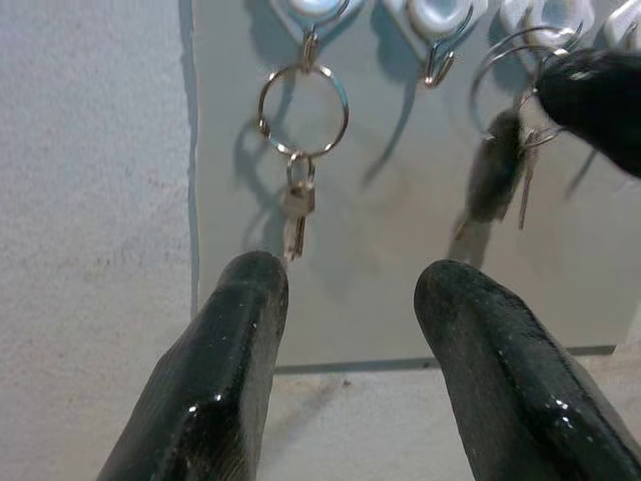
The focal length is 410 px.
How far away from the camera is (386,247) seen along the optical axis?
22.2cm

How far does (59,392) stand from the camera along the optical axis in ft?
0.688

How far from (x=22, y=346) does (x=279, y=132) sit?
158 millimetres

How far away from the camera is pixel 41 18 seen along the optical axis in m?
0.159

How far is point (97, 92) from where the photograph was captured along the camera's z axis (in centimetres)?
17.1

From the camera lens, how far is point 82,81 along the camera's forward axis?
0.168 metres

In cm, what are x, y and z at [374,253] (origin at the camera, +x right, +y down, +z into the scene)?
(2.6, 0.7, 22.2)

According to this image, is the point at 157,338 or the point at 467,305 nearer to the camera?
the point at 467,305

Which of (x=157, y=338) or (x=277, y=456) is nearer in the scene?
(x=157, y=338)

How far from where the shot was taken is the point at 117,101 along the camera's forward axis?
173 millimetres

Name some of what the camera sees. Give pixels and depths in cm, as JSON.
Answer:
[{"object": "keys", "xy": [296, 206], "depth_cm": 20.1}]

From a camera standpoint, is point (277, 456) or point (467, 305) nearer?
point (467, 305)

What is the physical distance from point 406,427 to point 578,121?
0.740 feet

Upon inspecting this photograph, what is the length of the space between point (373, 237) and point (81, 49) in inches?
6.01

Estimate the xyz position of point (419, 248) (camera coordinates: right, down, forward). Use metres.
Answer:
(0.052, 0.005, 0.227)

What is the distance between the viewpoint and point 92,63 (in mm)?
167

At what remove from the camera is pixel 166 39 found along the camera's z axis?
0.170 m
